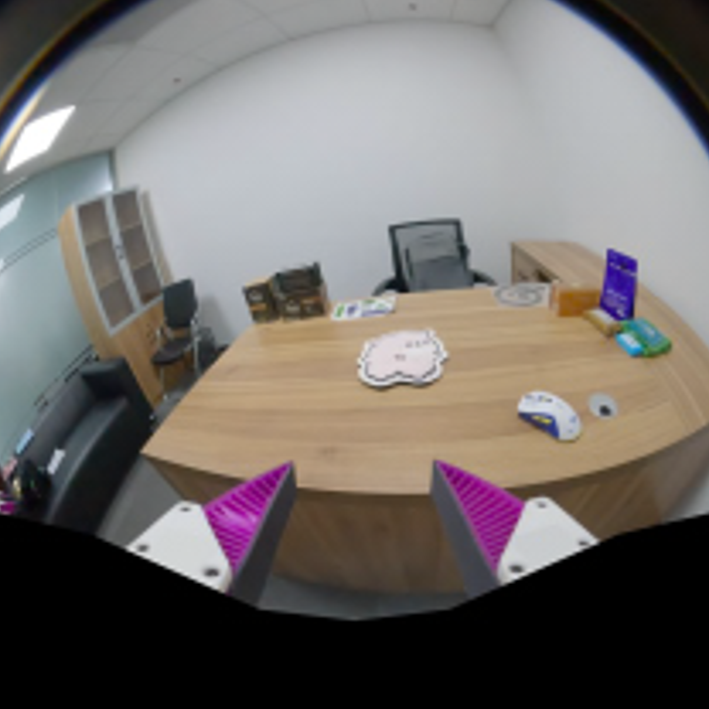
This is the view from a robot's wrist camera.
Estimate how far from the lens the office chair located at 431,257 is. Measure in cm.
approximately 144.8 cm
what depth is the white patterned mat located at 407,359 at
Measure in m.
approximately 0.633 m
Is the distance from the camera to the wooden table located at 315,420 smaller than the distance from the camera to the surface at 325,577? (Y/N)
Y
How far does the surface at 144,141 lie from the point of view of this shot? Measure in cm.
approximately 160.1 cm
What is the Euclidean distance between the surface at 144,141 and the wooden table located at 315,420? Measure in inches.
approximately 117.2 in
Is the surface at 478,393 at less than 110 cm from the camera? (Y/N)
Y
